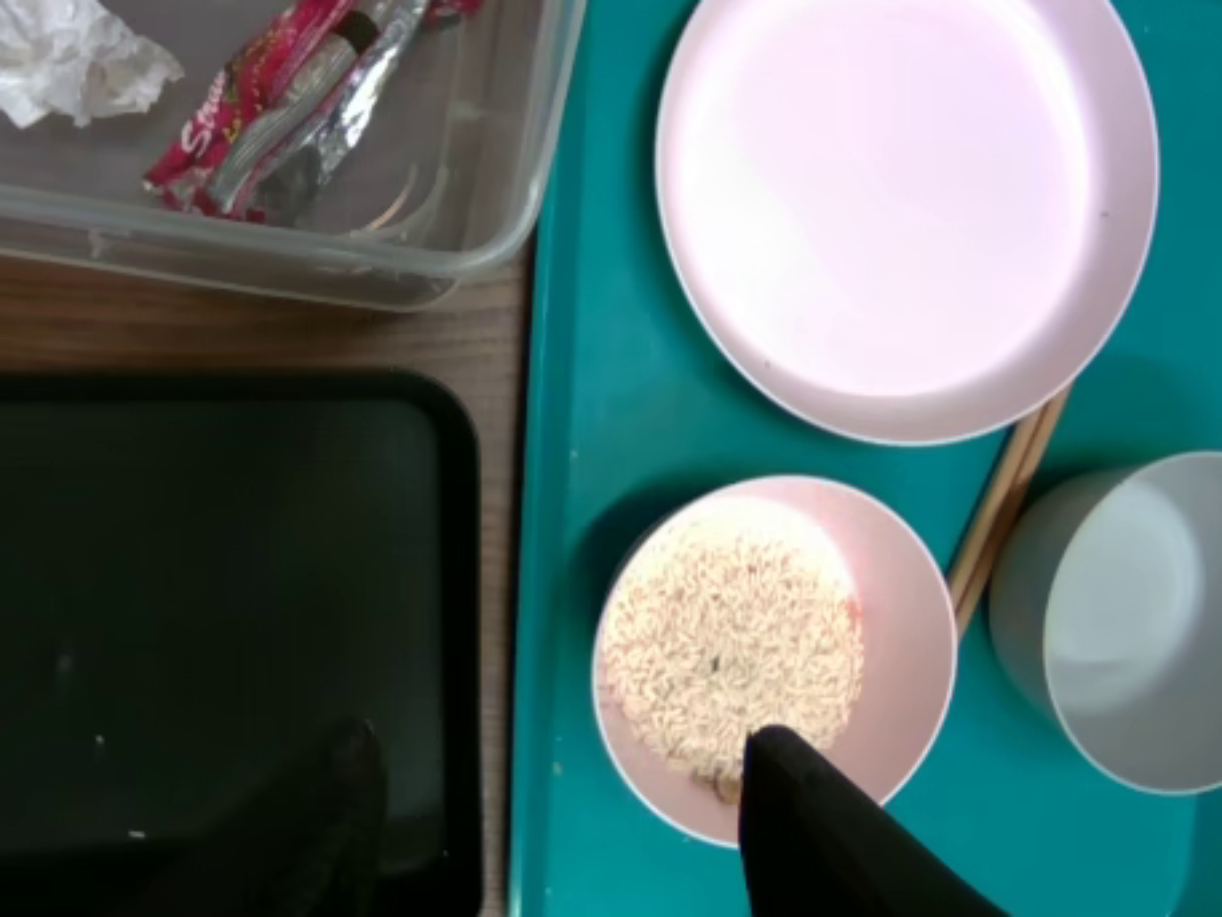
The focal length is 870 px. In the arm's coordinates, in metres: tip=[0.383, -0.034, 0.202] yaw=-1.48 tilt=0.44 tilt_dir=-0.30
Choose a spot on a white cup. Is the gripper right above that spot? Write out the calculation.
White cup: pixel (1167, 600)
Spot straight below the gripper: (459, 523)
Offset right in the picture ≈ 0.281 m
Offset up in the picture ≈ -0.036 m
Picture right, in the arm's axes = (cos(yaw), sin(yaw)) = (cos(-1.48), sin(-1.48)) = (0.091, -0.996)
Picture up, in the arm's axes = (-sin(yaw), cos(yaw)) = (0.996, 0.091)
Move = offset right × picture right + offset up × picture up = 0.281 × (0.091, -0.996) + (-0.036) × (0.996, 0.091) = (-0.010, -0.283) m
Target = tip + move = (0.383, -0.034) + (-0.010, -0.283) = (0.373, -0.317) m
Distance to move = √((-0.010)² + (-0.283)²) = 0.283 m
Lined up (within 0.02 m)? 0.283 ≥ 0.02, so no
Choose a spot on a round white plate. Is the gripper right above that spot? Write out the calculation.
Round white plate: pixel (905, 161)
Spot straight below the gripper: (459, 523)
Offset right in the picture ≈ 0.160 m
Offset up in the picture ≈ 0.130 m
Picture right, in the arm's axes = (cos(yaw), sin(yaw)) = (cos(-1.48), sin(-1.48)) = (0.091, -0.996)
Picture up, in the arm's axes = (-sin(yaw), cos(yaw)) = (0.996, 0.091)
Move = offset right × picture right + offset up × picture up = 0.160 × (0.091, -0.996) + 0.130 × (0.996, 0.091) = (0.144, -0.148) m
Target = tip + move = (0.383, -0.034) + (0.144, -0.148) = (0.527, -0.182) m
Distance to move = √(0.144² + (-0.148)²) = 0.206 m
Lined up (within 0.02 m)? 0.206 ≥ 0.02, so no
